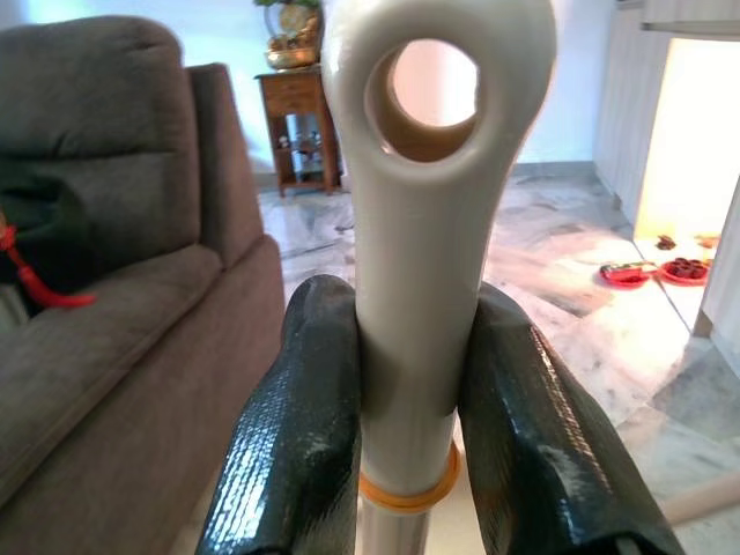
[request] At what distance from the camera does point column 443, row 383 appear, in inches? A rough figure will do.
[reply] The camera is 3 inches from point column 443, row 383.
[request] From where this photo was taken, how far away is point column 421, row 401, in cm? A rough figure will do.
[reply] About 8 centimeters.
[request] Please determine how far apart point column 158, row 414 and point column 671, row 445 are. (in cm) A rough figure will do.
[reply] They're about 104 centimeters apart.
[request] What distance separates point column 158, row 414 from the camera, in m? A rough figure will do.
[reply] Around 0.76 meters.
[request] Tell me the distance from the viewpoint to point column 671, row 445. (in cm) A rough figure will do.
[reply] Point column 671, row 445 sits about 102 centimeters away.
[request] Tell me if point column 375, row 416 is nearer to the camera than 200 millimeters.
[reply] Yes
